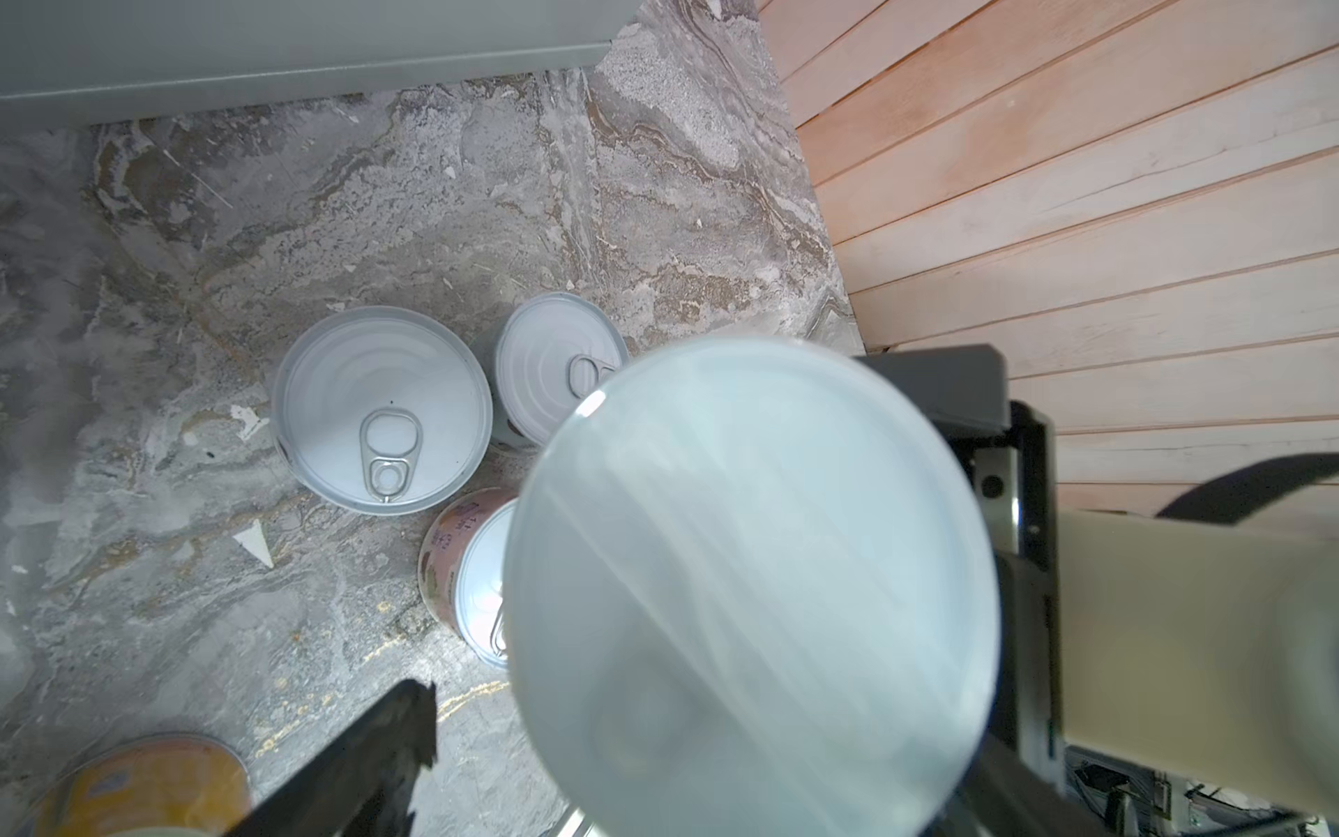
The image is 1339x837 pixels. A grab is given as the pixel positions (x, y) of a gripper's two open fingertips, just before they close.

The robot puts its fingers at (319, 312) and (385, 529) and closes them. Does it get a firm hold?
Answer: Yes

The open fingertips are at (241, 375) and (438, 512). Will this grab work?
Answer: Yes

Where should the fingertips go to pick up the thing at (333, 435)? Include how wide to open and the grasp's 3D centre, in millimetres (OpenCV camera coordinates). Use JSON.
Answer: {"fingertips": [[328, 310], [428, 513]], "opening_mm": 90, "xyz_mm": [-120, -6, 205]}

